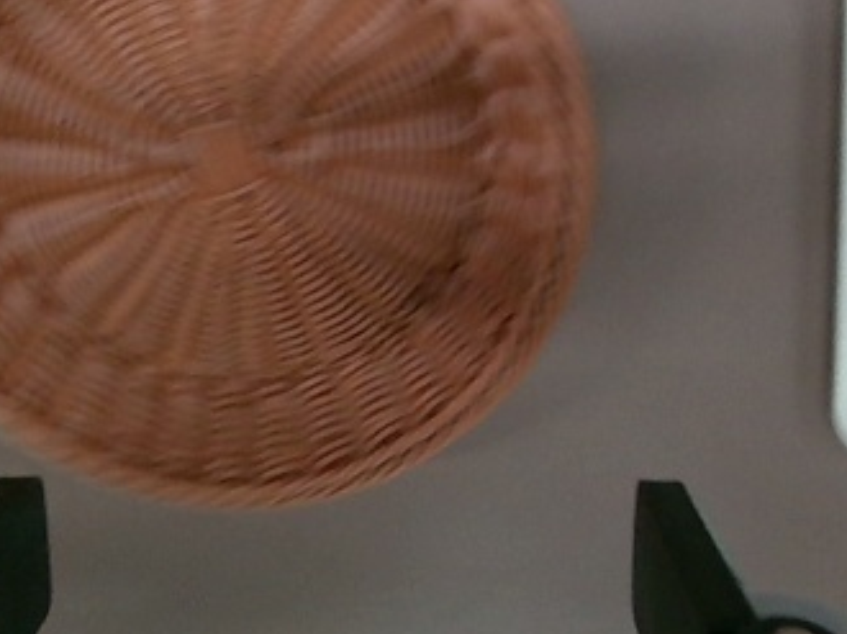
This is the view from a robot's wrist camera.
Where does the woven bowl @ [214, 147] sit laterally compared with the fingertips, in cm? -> 7.5 cm left, more or less.
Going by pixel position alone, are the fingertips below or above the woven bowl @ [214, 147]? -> The fingertips appear below the woven bowl @ [214, 147] in the photo.
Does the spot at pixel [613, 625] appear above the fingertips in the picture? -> No.
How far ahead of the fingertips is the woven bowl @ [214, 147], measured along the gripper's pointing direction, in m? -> The woven bowl @ [214, 147]: 0.267 m.
